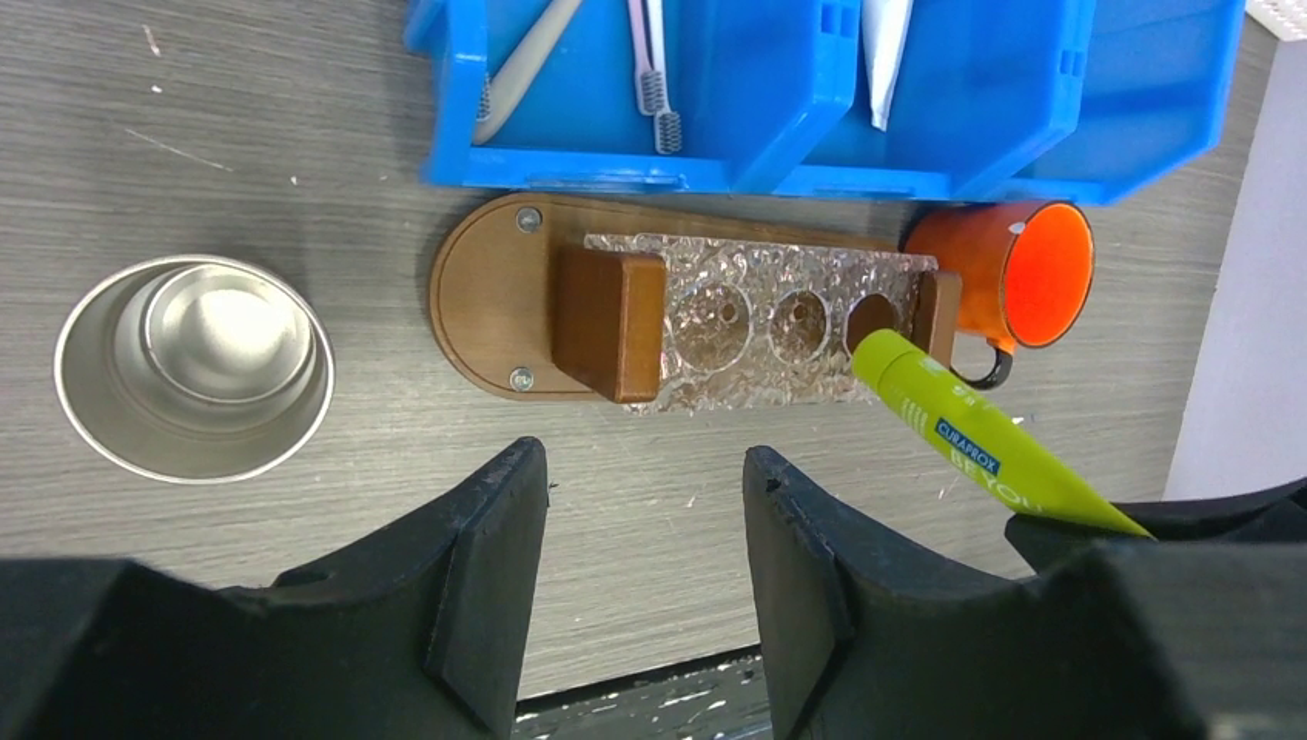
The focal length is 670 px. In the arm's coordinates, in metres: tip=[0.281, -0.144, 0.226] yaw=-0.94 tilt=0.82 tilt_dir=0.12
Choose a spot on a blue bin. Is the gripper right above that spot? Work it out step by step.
Blue bin: at (765, 54)
Where the gripper would land: (462, 350)
Offset right in the picture ≈ 0.123 m
Offset up in the picture ≈ 0.129 m
Picture right, in the arm's axes = (cos(yaw), sin(yaw)) = (cos(-0.94), sin(-0.94)) = (0.590, -0.808)
Picture up, in the arm's axes = (-sin(yaw), cos(yaw)) = (0.808, 0.590)
Move = offset right · picture right + offset up · picture up = 0.123 · (0.590, -0.808) + 0.129 · (0.808, 0.590) = (0.177, -0.023) m
Target = tip + move = (0.281, -0.144) + (0.177, -0.023) = (0.458, -0.167) m
Distance to move = √(0.177² + (-0.023)²) = 0.178 m
Lined up (within 0.02 m)? 0.178 ≥ 0.02, so no
